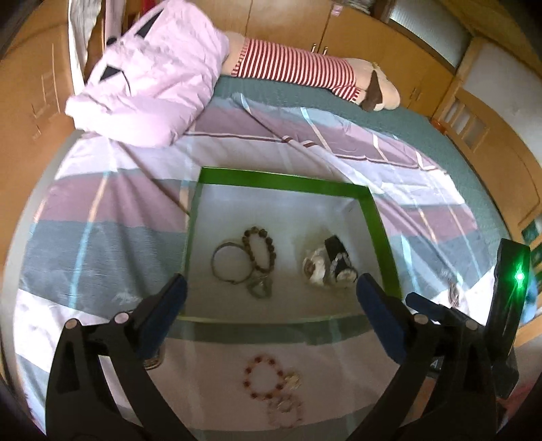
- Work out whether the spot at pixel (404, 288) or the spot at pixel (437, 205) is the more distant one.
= spot at pixel (437, 205)
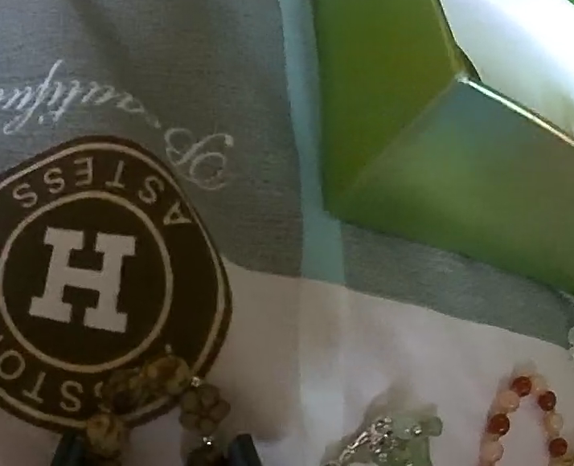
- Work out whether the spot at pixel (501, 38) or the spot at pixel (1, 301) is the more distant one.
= spot at pixel (501, 38)
